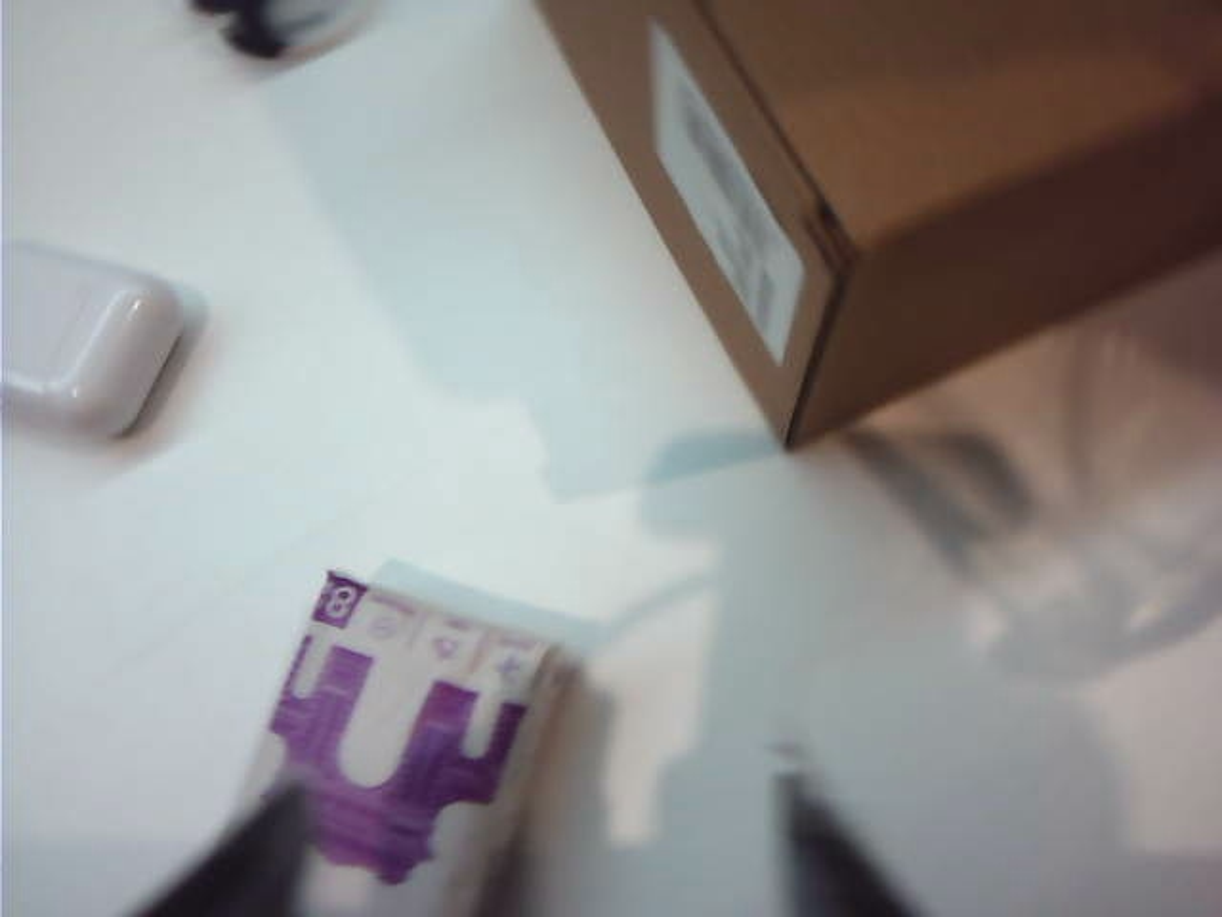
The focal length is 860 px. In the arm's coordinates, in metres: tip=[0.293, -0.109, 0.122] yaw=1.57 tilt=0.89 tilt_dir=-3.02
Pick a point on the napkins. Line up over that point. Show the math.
Napkins: at (413, 746)
Where the gripper would land: (647, 806)
Error right in the image ≈ -0.040 m
Error up in the image ≈ 0.009 m
Image right, in the arm's axes = (cos(yaw), sin(yaw)) = (cos(1.57), sin(1.57)) = (0.001, 1.000)
Image up, in the arm's axes = (-sin(yaw), cos(yaw)) = (-1.000, 0.001)
Move = error right × image right + error up × image up = -0.040 × (0.001, 1.000) + 0.009 × (-1.000, 0.001) = (-0.009, -0.040) m
Target = tip + move = (0.293, -0.109) + (-0.009, -0.040) = (0.284, -0.149) m
Length of the move = √((-0.009)² + (-0.040)²) = 0.041 m
Lined up already (within 0.02 m)? 0.041 ≥ 0.02, so no
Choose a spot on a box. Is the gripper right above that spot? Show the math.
Box: at (917, 170)
Where the gripper would land: (647, 806)
Error right in the image ≈ 0.049 m
Error up in the image ≈ 0.089 m
Image right, in the arm's axes = (cos(yaw), sin(yaw)) = (cos(1.57), sin(1.57)) = (0.001, 1.000)
Image up, in the arm's axes = (-sin(yaw), cos(yaw)) = (-1.000, 0.001)
Move = error right × image right + error up × image up = 0.049 × (0.001, 1.000) + 0.089 × (-1.000, 0.001) = (-0.089, 0.049) m
Target = tip + move = (0.293, -0.109) + (-0.089, 0.049) = (0.204, -0.060) m
Length of the move = √((-0.089)² + 0.049²) = 0.102 m
Lined up (within 0.02 m)? 0.102 ≥ 0.02, so no
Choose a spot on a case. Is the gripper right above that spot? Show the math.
Case: at (81, 341)
Where the gripper would land: (647, 806)
Error right in the image ≈ -0.138 m
Error up in the image ≈ 0.103 m
Image right, in the arm's axes = (cos(yaw), sin(yaw)) = (cos(1.57), sin(1.57)) = (0.001, 1.000)
Image up, in the arm's axes = (-sin(yaw), cos(yaw)) = (-1.000, 0.001)
Move = error right × image right + error up × image up = -0.138 × (0.001, 1.000) + 0.103 × (-1.000, 0.001) = (-0.103, -0.138) m
Target = tip + move = (0.293, -0.109) + (-0.103, -0.138) = (0.190, -0.247) m
Length of the move = √((-0.103)² + (-0.138)²) = 0.172 m
Lined up (within 0.02 m)? 0.172 ≥ 0.02, so no
